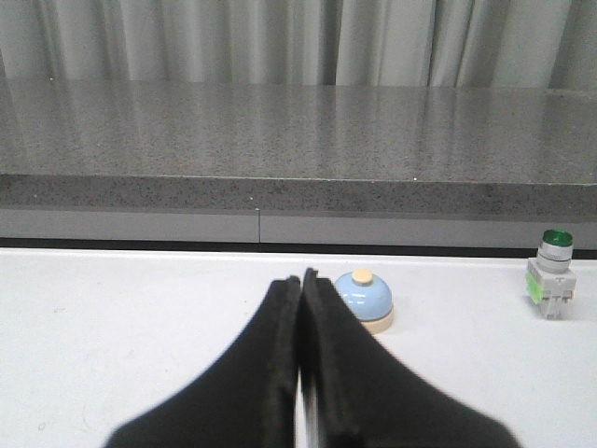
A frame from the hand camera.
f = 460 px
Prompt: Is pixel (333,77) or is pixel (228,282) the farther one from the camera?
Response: pixel (333,77)

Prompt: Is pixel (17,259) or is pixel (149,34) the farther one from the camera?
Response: pixel (149,34)

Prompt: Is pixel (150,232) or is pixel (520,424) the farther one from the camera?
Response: pixel (150,232)

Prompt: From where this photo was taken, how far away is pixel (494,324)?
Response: 0.433 m

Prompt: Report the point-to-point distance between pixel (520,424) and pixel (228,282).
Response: 0.296 m

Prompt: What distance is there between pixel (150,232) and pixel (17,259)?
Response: 0.150 m

